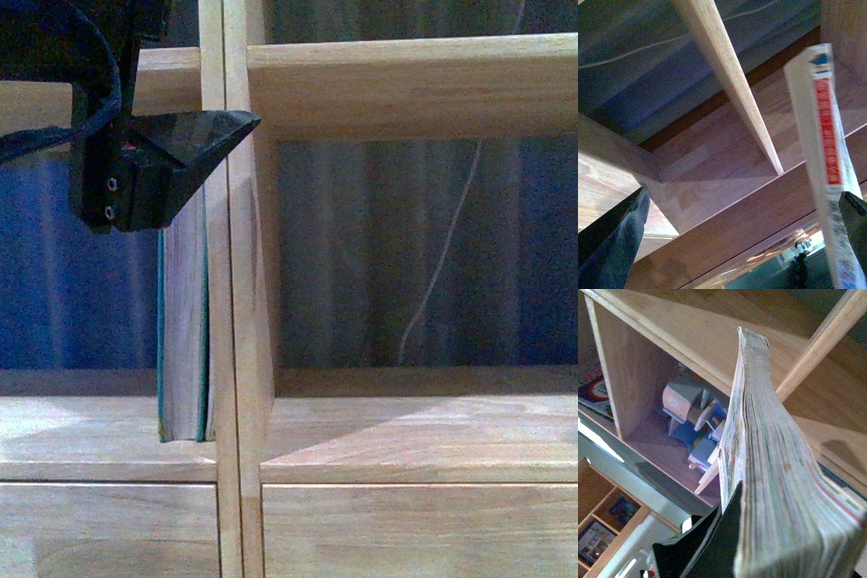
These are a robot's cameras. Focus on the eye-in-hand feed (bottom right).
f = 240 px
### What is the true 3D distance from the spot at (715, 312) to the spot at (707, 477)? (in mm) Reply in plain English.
approx 467 mm

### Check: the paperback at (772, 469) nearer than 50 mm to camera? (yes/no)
No.

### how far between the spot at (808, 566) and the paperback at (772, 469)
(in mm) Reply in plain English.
Somewhere around 31 mm.

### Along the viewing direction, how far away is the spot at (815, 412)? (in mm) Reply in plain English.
377 mm.

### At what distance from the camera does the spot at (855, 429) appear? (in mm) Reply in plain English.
Looks like 386 mm.

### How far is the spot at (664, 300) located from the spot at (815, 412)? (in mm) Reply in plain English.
~304 mm

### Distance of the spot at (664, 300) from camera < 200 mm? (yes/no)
No.

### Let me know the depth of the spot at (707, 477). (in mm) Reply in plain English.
About 729 mm from the camera.

